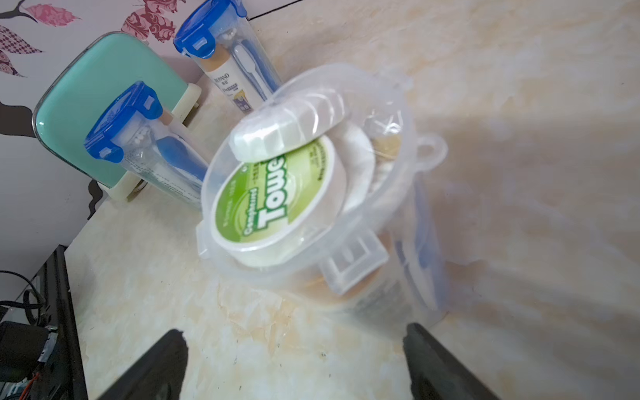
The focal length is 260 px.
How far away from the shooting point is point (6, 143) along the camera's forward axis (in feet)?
1.521

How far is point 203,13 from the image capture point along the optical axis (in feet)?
0.870

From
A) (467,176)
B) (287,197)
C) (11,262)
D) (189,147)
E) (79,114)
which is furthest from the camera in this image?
(11,262)

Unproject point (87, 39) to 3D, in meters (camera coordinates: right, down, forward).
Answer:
(-0.510, -0.328, 0.514)

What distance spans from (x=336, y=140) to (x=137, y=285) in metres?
0.382

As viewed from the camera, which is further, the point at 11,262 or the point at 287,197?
the point at 11,262

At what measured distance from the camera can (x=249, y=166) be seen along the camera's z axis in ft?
0.295

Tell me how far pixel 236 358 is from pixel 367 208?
0.687 feet

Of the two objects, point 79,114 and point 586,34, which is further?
point 79,114

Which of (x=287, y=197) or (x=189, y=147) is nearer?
(x=287, y=197)

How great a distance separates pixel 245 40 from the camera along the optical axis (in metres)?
0.289

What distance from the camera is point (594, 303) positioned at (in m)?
0.147

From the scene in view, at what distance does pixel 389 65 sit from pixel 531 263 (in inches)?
9.46

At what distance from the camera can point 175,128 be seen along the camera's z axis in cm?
27.3

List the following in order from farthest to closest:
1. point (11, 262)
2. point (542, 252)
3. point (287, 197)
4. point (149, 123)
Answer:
point (11, 262), point (149, 123), point (542, 252), point (287, 197)

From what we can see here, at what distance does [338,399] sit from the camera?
173 mm

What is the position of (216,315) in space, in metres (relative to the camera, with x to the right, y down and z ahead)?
(-0.103, 0.105, 0.250)

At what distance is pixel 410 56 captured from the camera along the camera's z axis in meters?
0.306

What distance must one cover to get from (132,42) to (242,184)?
54.5 centimetres

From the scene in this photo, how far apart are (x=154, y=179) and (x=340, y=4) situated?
41.8cm

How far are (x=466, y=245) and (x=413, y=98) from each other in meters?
0.151

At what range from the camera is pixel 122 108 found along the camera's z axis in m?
0.233

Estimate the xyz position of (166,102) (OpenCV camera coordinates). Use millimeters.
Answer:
(-311, -185, 496)
